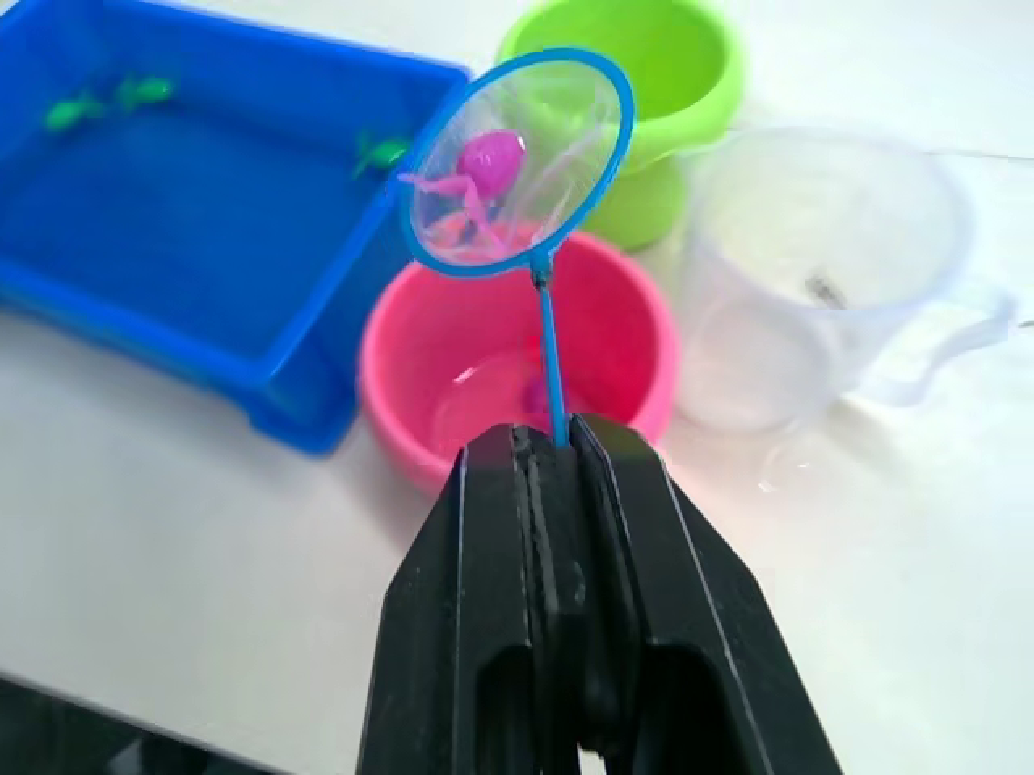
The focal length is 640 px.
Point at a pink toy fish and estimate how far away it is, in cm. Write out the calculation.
Position in the image: (490, 160)
Edges: (462, 200), (513, 131)
Size in pixels = √((513 − 462)² + (200 − 131)²) = 86 px
True size ≈ 2.5 cm
Depth = focal length × true size ÷ size in pixels = 640 × 2.5 ÷ 86 = 18.6 cm
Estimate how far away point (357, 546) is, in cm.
27.5
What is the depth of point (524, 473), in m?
0.073
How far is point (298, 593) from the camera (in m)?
0.269
